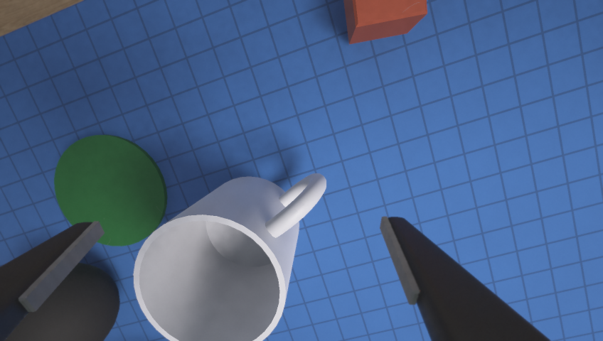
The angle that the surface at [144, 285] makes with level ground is 90°.
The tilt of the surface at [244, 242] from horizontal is 0°.
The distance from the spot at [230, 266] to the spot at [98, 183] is 12.5 centimeters.
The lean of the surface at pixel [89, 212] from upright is 90°.
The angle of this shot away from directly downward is 12°.
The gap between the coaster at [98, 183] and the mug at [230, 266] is 3.2 centimeters.
